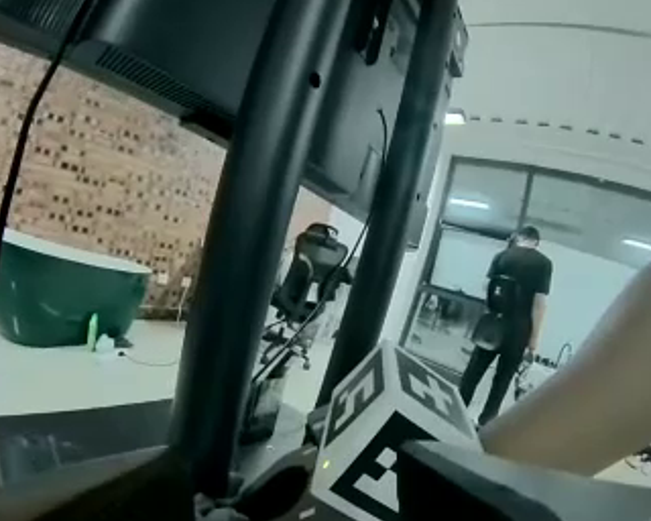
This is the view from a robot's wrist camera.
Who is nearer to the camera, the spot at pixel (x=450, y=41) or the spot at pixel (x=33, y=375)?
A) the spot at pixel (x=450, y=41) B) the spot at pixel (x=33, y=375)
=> A
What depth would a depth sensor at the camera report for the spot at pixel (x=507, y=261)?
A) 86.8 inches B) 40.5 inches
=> A
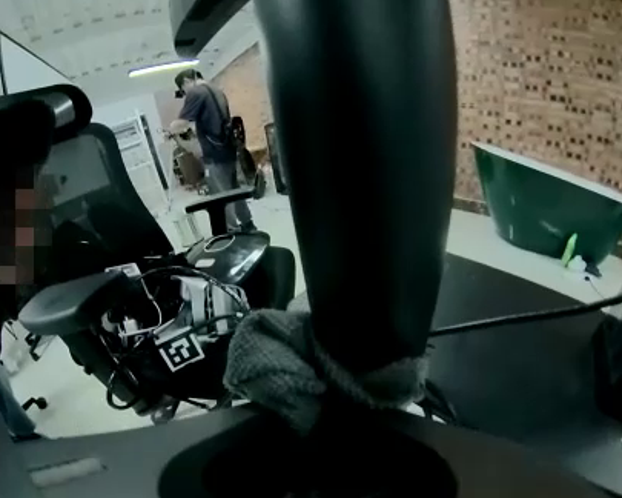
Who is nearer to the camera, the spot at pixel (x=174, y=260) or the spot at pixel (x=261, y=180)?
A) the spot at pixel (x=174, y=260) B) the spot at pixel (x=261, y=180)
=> A
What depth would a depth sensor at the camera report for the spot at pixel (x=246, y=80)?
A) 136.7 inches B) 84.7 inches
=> A
